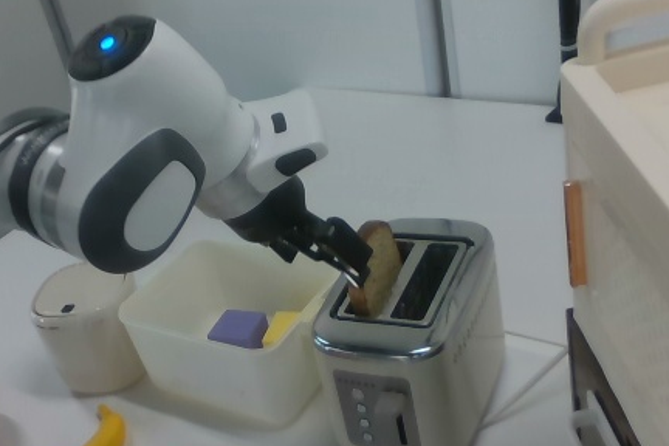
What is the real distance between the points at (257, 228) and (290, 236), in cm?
5.2
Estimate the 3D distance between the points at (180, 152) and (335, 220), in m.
0.185
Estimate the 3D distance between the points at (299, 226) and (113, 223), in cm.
21.1
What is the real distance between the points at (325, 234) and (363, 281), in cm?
9.1
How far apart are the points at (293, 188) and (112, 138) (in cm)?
19.8
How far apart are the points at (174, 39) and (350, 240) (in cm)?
24.9
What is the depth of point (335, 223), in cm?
80.4
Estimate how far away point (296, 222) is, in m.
0.807
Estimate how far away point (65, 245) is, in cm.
67.7
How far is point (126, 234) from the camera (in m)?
0.657
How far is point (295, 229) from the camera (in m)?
0.817
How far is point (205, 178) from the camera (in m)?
0.723
